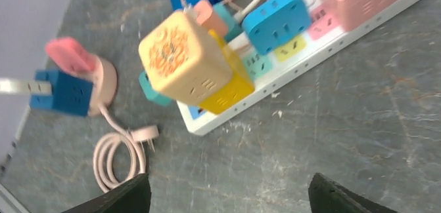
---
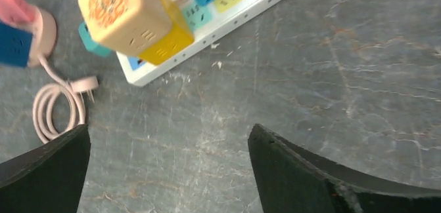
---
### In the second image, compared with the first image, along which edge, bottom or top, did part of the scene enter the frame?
bottom

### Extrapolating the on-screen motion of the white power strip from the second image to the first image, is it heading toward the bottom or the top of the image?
the bottom

